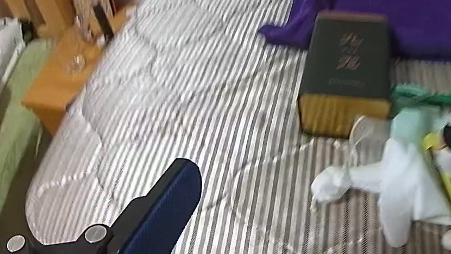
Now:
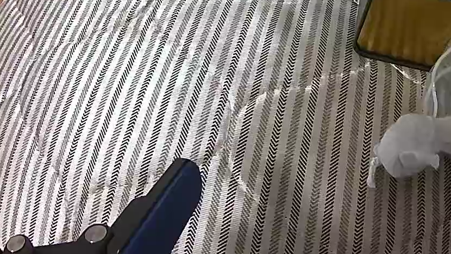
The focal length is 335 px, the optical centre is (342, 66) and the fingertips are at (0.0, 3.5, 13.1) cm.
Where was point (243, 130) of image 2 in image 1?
[238, 185]
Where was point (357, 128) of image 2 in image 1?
[305, 179]
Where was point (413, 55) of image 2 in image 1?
[342, 132]
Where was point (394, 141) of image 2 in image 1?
[319, 182]
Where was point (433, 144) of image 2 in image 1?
[344, 184]
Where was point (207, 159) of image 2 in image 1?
[218, 202]
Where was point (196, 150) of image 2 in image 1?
[212, 199]
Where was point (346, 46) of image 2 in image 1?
[298, 131]
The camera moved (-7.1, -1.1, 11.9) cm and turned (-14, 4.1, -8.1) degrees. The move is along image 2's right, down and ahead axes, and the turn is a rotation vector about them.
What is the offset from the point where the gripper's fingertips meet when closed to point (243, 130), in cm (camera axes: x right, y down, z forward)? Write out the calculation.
Match in image 1: (238, 185)
Lens distortion: too large to triangulate
Depth by eye: about 16.5 cm
Right of the camera: about -5.1 cm
Down from the camera: about 3.3 cm
Offset = (right, down, depth) - fingertips = (-5.1, 3.3, 16.5) - (0.0, 3.5, 13.1) = (-5.1, -0.2, 3.4) cm
If I closed now, would that point be between the fingertips? no
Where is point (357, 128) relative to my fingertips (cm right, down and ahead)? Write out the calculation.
Match in image 1: (305, 179)
Lens distortion: small
Without the rotation = (305, 179) rotated by (14, -4.1, 8.1) degrees = (273, 87)
Parallax in x = 273 - 357 = -84 px
Pixels from centre = 273 - 342 = -69 px
Depth = (focal length * move right - pixels from centre * move ahead) / parallax = (335 * (-7.1) - (-69) * 11.9) / (-84) = (-2378.5 - (-821.1)) / (-84) = -1557.4 / (-84) = 18.5 cm
Right of the camera = (x - centre x) * depth / focal length = (357 - 342) * 18.5 / 335 = 0.8 cm
Down from the camera = (y - centre y) * depth / focal length = (128 - 66) * 18.5 / 335 = 3.4 cm
Offset = (right, down, depth) - fingertips = (0.8, 3.4, 18.5) - (0.0, 3.5, 13.1) = (0.8, -0.1, 5.4) cm
If I closed now, would that point be between the fingertips? no
